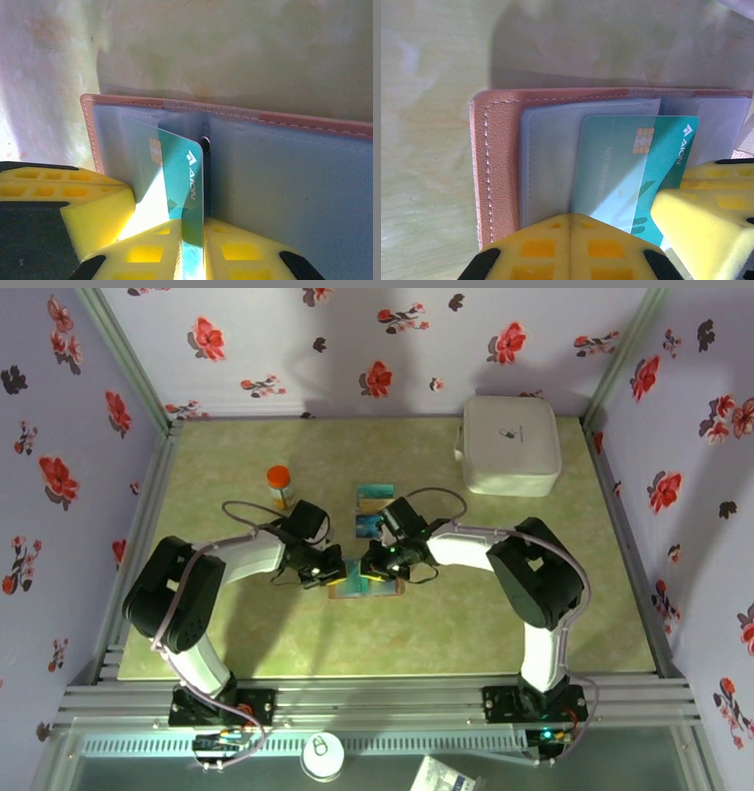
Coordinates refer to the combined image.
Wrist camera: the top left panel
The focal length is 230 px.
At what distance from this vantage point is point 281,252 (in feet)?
0.206

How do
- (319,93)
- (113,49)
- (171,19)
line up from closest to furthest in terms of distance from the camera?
(319,93), (171,19), (113,49)

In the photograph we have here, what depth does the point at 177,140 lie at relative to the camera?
83mm

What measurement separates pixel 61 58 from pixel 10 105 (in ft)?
0.492

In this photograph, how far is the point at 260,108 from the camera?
0.073 m

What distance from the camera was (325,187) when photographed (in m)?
0.065

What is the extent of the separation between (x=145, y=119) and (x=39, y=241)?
2.52 inches

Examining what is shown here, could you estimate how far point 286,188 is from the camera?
72mm

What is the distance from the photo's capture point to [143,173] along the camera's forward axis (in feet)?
0.361

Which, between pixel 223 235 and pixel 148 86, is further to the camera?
pixel 148 86

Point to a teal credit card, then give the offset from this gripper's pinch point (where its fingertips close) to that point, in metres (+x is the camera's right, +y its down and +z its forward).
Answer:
(187, 181), offset (-0.002, -0.021, -0.008)

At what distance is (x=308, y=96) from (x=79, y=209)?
9.3 cm

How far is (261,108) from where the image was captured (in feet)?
0.238

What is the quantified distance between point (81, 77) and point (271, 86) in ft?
0.371

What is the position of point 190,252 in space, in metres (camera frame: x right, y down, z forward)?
(0.001, 0.046, 0.093)

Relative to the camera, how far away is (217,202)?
92mm

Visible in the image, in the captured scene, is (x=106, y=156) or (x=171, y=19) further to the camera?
(x=106, y=156)

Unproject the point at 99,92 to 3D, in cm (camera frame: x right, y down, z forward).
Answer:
(-5.0, -2.7, 12.8)
